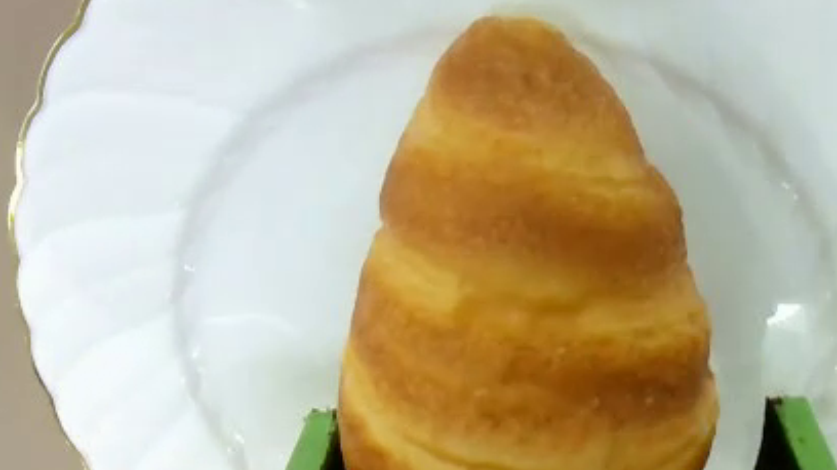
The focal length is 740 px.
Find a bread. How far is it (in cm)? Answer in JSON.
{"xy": [524, 327], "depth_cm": 10.7}
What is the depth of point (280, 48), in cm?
12.3
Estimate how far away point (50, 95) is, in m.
0.124
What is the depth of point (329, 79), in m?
0.126
